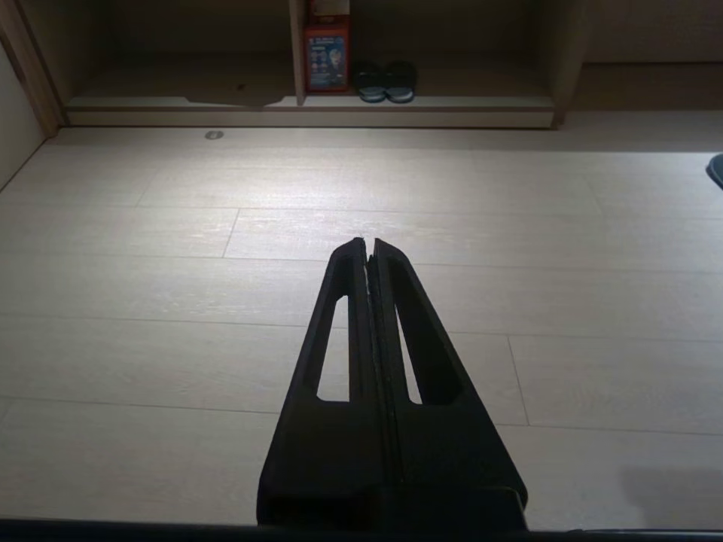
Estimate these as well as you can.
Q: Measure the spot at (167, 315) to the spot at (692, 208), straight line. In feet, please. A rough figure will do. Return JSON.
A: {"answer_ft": 4}
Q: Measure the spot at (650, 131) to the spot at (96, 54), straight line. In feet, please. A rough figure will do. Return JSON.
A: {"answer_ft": 6}
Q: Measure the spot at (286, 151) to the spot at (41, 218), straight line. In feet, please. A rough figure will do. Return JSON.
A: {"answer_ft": 2}
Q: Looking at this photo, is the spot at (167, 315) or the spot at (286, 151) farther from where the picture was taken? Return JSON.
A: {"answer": "spot at (286, 151)"}
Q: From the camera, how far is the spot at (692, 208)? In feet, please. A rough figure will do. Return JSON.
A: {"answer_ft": 4}
